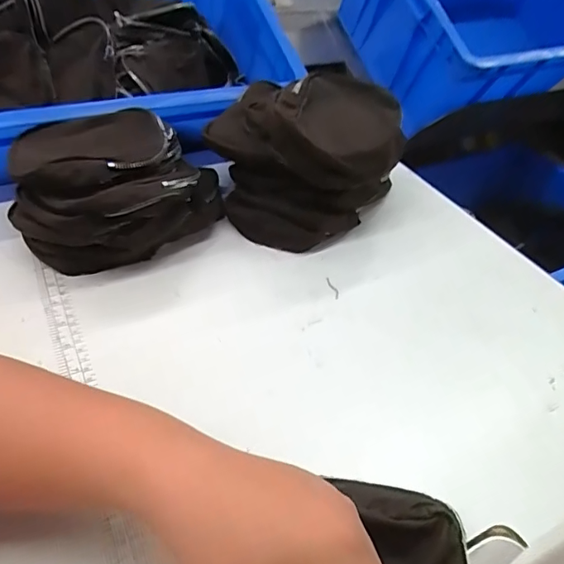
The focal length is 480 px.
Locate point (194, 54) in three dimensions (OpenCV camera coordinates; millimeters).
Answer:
(-118, -308, 646)

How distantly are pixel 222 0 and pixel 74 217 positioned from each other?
0.505m

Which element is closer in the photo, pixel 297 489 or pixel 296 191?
pixel 297 489

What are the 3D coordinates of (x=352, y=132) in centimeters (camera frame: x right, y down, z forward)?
(7.2, -15.1, 48.3)

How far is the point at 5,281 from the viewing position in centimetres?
42.3

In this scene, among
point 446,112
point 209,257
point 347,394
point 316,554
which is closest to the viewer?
point 316,554

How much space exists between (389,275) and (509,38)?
0.986 meters

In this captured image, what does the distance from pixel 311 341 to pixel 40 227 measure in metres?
0.252

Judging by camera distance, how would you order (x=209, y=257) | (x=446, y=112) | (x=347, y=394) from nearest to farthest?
(x=347, y=394) → (x=209, y=257) → (x=446, y=112)

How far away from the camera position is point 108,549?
10.70 inches

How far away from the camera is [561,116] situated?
1.570 meters

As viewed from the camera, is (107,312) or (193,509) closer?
(193,509)

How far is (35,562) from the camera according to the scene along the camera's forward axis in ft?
0.874

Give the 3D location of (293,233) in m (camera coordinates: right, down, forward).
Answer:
(0.011, -0.048, 0.478)

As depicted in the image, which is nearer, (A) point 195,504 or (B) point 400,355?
(A) point 195,504

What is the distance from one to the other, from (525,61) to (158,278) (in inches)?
27.88

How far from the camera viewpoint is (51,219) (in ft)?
1.317

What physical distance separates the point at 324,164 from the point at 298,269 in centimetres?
10.3

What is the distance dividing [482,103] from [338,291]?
1.954 ft

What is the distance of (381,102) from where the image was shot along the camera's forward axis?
0.510 meters

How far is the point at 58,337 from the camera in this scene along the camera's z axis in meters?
0.379

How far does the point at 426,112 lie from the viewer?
0.822 meters

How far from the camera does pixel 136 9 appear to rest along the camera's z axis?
63.7 centimetres
